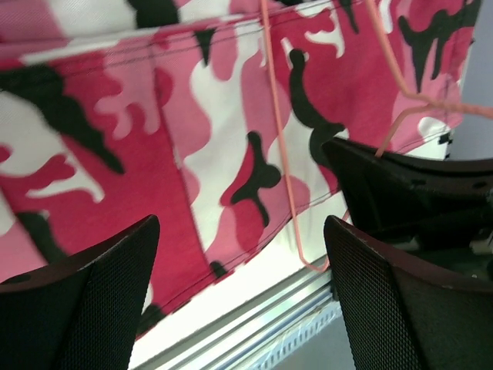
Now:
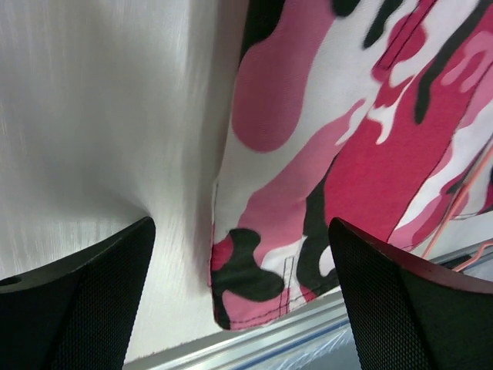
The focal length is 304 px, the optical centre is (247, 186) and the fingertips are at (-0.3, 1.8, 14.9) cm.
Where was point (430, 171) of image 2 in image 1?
[185, 197]
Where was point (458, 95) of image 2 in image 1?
[148, 137]
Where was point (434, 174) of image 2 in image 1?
[195, 197]
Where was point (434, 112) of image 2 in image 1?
[132, 160]
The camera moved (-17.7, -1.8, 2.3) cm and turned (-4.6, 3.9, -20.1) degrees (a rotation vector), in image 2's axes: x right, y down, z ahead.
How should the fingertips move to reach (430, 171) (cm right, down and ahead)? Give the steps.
Match in image 1: (185, 197)
Lens distortion: small
Corrected for the turn = (185, 197) rotated by (4.6, -3.9, 20.1) degrees = (168, 147)
Shift in x = 168 - 430 = -262 px
Pixels from centre = 168 - 247 = -79 px
Depth = (focal length · move right - pixels from centre · move ahead) / shift = (304 · (-17.7) - (-79) · 2.3) / (-262) = (-5380.8 - (-181.7)) / (-262) = -5199.1 / (-262) = 19.8 cm
Right of the camera ≈ 12.1 cm
Down from the camera ≈ -1.0 cm
From the fingertips = (right, down, depth) - fingertips = (12.1, -1.0, 19.8) - (-0.3, 1.8, 14.9) = (12.4, -2.8, 4.9) cm
Between the fingers? no
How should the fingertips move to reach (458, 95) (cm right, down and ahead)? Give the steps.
Match in image 1: (148, 137)
Lens distortion: small
Corrected for the turn = (148, 137) rotated by (4.6, -3.9, 20.1) degrees = (151, 74)
Shift in x = 151 - 458 = -307 px
Pixels from centre = 151 - 247 = -96 px
Depth = (focal length · move right - pixels from centre · move ahead) / shift = (304 · (-17.7) - (-96) · 2.3) / (-307) = (-5380.8 - (-220.8)) / (-307) = -5160 / (-307) = 16.8 cm
Right of the camera ≈ 11.9 cm
Down from the camera ≈ -5.1 cm
From the fingertips = (right, down, depth) - fingertips = (11.9, -5.1, 16.8) - (-0.3, 1.8, 14.9) = (12.2, -6.9, 1.9) cm
Between the fingers? no
